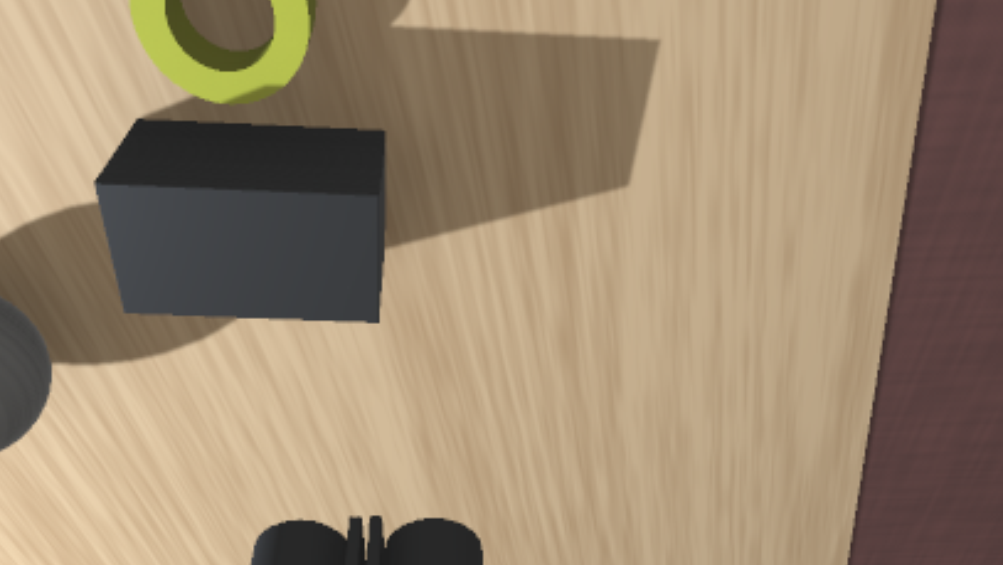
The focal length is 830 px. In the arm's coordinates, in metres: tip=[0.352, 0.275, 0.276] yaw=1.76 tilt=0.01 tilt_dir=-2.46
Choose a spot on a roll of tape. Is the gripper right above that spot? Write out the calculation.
Roll of tape: at (178, 33)
Going straight down, the gripper lands at: (404, 75)
Error right in the picture ≈ -0.068 m
Error up in the picture ≈ 0.018 m
Picture right, in the arm's axes = (cos(yaw), sin(yaw)) = (cos(1.76), sin(1.76)) = (-0.188, 0.982)
Picture up, in the arm's axes = (-sin(yaw), cos(yaw)) = (-0.982, -0.188)
Move = error right * picture right + error up * picture up = -0.068 * (-0.188, 0.982) + 0.018 * (-0.982, -0.188) = (-0.005, -0.070) m
Goal = tip + move = (0.352, 0.275) + (-0.005, -0.070) = (0.347, 0.205) m
Distance to move = sqrt((-0.005)^2 + (-0.070)^2) = 0.070 m
Lined up (within 0.02 m)? 0.070 >= 0.02, so no
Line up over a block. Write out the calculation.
Block: at (247, 220)
Going straight down, the gripper lands at: (404, 75)
Error right in the picture ≈ -0.048 m
Error up in the picture ≈ -0.027 m
Picture right, in the arm's axes = (cos(yaw), sin(yaw)) = (cos(1.76), sin(1.76)) = (-0.188, 0.982)
Picture up, in the arm's axes = (-sin(yaw), cos(yaw)) = (-0.982, -0.188)
Move = error right * picture right + error up * picture up = -0.048 * (-0.188, 0.982) + (-0.027) * (-0.982, -0.188) = (0.036, -0.042) m
Goal = tip + move = (0.352, 0.275) + (0.036, -0.042) = (0.388, 0.233) m
Distance to move = sqrt(0.036^2 + (-0.042)^2) = 0.055 m
Lined up to begin with (within 0.02 m)? 0.055 >= 0.02, so no
